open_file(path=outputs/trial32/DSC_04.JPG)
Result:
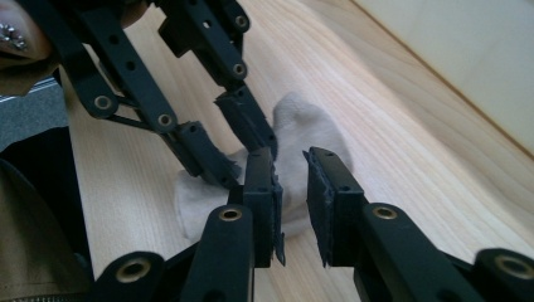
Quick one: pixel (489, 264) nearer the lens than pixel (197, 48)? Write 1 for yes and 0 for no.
1
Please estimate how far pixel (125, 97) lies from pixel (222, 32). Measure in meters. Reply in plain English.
My estimate is 0.052 m.
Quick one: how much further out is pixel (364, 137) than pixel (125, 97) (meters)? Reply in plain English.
Around 0.078 m, I think.
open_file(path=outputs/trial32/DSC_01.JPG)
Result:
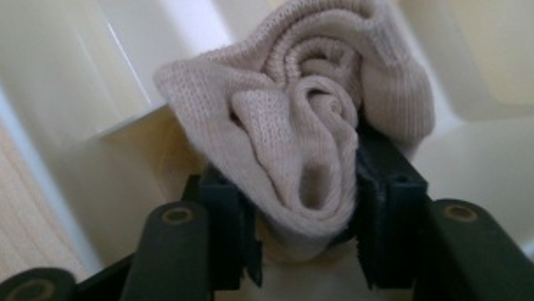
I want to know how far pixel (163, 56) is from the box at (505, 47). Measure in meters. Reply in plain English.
roughly 0.119 m
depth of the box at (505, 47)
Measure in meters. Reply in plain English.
It's 0.129 m away.
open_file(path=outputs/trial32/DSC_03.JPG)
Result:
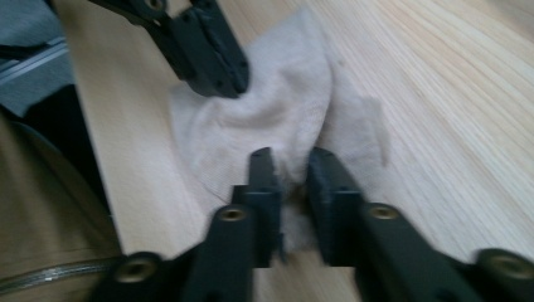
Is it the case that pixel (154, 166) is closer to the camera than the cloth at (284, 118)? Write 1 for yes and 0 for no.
0
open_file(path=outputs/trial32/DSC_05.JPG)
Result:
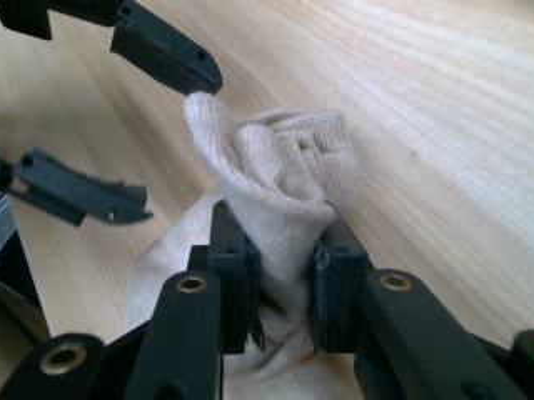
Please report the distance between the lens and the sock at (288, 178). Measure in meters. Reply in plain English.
Close to 0.087 m.
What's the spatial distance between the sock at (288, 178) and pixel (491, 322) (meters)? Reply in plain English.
About 0.070 m.
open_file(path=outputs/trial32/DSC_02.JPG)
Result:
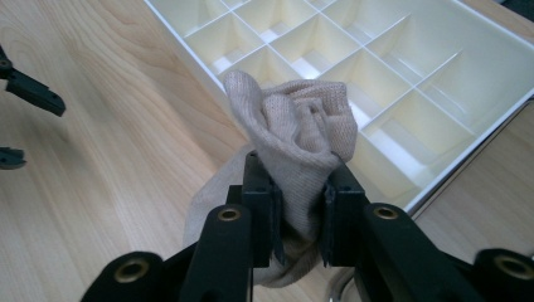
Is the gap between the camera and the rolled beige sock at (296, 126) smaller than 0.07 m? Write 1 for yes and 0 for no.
0
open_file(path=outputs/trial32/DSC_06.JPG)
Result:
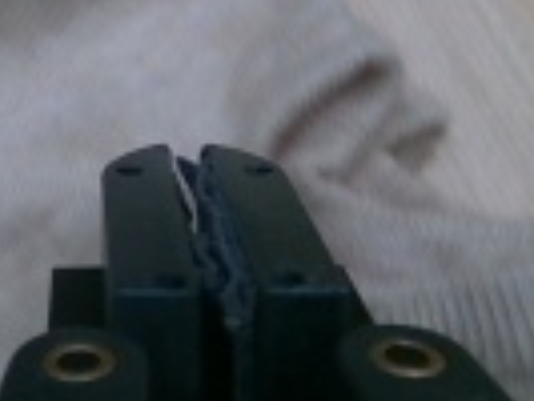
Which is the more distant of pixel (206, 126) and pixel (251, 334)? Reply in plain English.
Pixel (206, 126) is the more distant one.
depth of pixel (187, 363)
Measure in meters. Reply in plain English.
It's 0.070 m away.
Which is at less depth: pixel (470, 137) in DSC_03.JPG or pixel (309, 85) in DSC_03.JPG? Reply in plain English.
I'd say pixel (309, 85) in DSC_03.JPG.
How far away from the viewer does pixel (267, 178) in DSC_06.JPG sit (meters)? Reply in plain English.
I'd estimate 0.085 m.
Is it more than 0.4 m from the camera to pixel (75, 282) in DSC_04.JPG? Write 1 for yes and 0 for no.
0
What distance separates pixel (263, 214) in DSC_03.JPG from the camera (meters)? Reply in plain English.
It's roughly 0.069 m from the lens.
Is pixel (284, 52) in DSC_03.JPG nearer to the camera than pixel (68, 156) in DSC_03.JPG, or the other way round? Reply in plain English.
Pixel (284, 52) in DSC_03.JPG, by the look of it.
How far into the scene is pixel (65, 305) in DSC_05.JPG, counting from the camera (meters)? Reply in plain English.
It's about 0.155 m away.
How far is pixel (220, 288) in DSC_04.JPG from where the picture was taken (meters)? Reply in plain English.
I'd estimate 0.044 m.
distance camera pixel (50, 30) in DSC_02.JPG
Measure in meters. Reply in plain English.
It's roughly 0.337 m from the lens.
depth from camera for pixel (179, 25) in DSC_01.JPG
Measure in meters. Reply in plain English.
0.134 m.
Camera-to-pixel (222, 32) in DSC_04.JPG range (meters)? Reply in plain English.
Close to 0.126 m.
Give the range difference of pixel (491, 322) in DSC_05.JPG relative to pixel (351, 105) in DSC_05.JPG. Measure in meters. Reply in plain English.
Looks like -0.039 m.
